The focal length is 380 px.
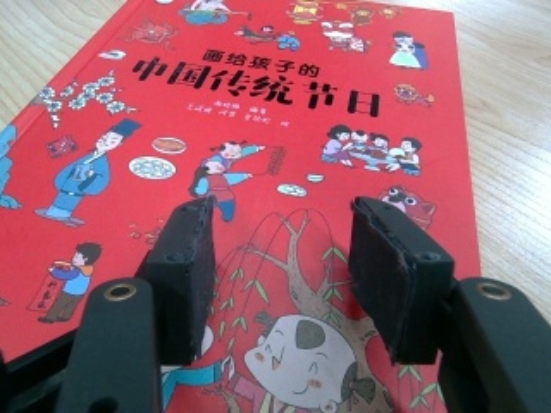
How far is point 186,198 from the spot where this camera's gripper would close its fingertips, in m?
0.035

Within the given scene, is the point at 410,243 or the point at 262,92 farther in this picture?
the point at 262,92

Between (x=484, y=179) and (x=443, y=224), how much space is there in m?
0.042

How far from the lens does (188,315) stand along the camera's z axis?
69 mm

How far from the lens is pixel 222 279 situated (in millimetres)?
108

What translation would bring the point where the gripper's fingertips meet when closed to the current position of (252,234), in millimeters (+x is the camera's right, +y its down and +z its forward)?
(-9, 2, 5)

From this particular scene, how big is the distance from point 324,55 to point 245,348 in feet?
0.451

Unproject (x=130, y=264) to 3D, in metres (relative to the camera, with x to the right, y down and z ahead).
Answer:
(-0.043, 0.017, 0.109)

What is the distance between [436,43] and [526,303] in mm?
160

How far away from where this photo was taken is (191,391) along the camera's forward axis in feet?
0.295

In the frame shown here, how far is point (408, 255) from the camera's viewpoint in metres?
0.069

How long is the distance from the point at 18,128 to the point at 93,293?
0.114 metres

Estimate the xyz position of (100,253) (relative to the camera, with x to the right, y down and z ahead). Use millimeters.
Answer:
(-53, 14, 110)

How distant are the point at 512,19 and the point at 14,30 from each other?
0.939 ft

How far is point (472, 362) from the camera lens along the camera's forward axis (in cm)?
6.0

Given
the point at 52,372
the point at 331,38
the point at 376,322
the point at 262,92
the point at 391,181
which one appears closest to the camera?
the point at 52,372

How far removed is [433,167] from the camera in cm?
13.8

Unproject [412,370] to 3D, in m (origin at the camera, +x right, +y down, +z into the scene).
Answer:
(0.034, 0.041, 0.096)

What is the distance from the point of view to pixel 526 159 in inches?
6.21

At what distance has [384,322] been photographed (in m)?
0.077

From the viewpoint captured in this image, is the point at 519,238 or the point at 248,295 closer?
the point at 248,295

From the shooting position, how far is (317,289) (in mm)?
108

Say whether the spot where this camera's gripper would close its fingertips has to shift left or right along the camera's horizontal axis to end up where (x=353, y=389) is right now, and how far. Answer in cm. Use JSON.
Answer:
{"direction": "right", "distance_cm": 1.7}

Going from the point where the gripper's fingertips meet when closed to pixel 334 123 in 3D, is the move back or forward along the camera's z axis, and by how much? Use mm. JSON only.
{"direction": "forward", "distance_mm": 37}

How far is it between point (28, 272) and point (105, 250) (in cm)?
2.3

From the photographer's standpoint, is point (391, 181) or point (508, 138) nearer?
point (391, 181)

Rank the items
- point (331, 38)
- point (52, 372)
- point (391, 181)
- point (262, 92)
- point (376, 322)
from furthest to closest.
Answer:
1. point (331, 38)
2. point (262, 92)
3. point (391, 181)
4. point (376, 322)
5. point (52, 372)
